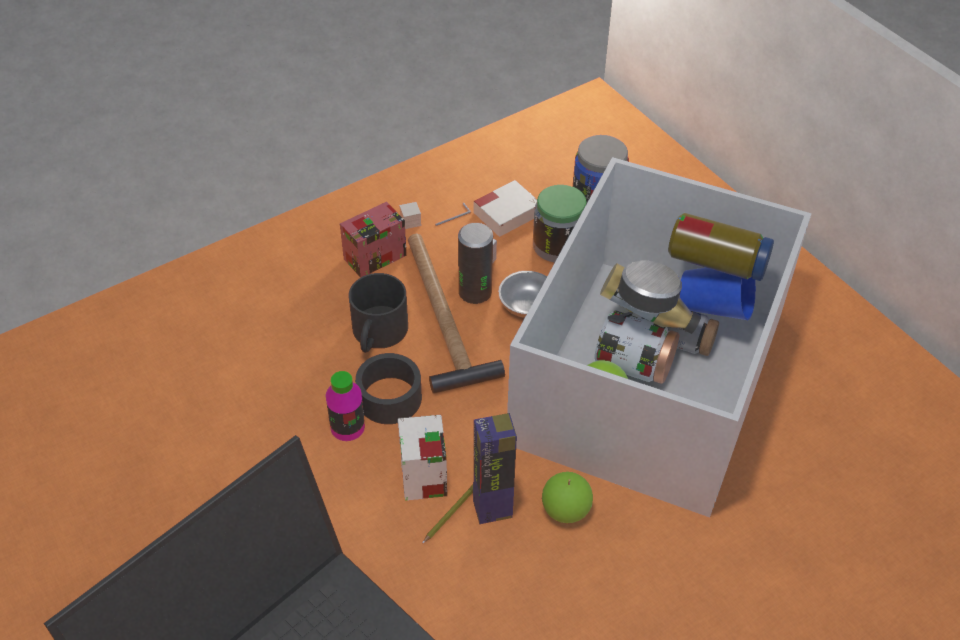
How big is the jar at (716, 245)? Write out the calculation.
True span ≈ 13.9 cm
Edge pixels: (671, 233), (768, 260)
Span in pixels = √((768 − 671)² + (260 − 233)²) = 101 px
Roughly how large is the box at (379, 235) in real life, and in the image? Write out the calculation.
True span ≈ 11.2 cm
Edge pixels: (343, 254), (404, 223)
Span in pixels = √((404 − 343)² + (254 − 223)²) = 68 px
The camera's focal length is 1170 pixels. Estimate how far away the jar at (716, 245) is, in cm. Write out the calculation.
Distance = focal length × true span / span in pixels = 1170 × 13.9 / 101 = 161.0 cm
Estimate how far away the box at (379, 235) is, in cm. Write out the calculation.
Distance = focal length × true span / span in pixels = 1170 × 11.2 / 68 = 192.7 cm
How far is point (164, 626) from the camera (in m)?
1.360
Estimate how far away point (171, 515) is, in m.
1.584
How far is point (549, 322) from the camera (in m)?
1.645
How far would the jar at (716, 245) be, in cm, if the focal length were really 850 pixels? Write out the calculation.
Distance = focal length × true span / span in pixels = 850 × 13.9 / 101 = 117.0 cm
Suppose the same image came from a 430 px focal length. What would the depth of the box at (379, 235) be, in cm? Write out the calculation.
Distance = focal length × true span / span in pixels = 430 × 11.2 / 68 = 70.8 cm
